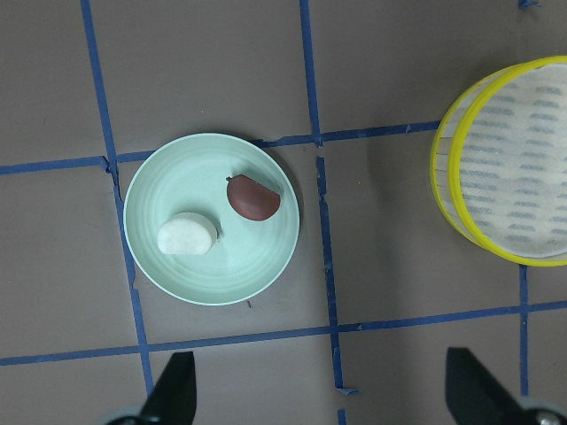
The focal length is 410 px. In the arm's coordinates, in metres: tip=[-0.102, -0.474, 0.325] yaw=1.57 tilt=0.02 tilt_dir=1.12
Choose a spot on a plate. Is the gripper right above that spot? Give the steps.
Plate: at (182, 179)
Going straight down, the gripper lands at: (292, 229)
Gap right in the picture ≈ -0.128 m
Gap up in the picture ≈ 0.060 m
Picture right, in the arm's axes = (cos(yaw), sin(yaw)) = (cos(1.57), sin(1.57)) = (0.001, 1.000)
Picture up, in the arm's axes = (-sin(yaw), cos(yaw)) = (-1.000, 0.001)
Move = gap right · picture right + gap up · picture up = -0.128 · (0.001, 1.000) + 0.060 · (-1.000, 0.001) = (-0.060, -0.128) m
Goal = tip + move = (-0.102, -0.474) + (-0.060, -0.128) = (-0.162, -0.602) m
Distance to move = √((-0.060)² + (-0.128)²) = 0.141 m
Lined up (within 0.02 m)? 0.141 ≥ 0.02, so no
